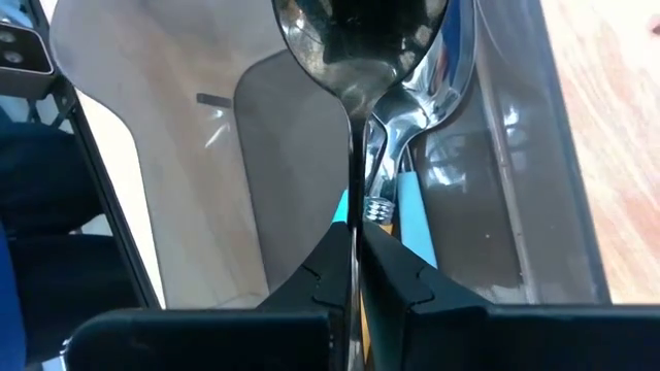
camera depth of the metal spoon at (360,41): 8.9cm
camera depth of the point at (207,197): 19.9cm
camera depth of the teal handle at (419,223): 13.1cm
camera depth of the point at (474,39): 12.8cm
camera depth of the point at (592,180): 11.5cm
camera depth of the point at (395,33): 8.8cm
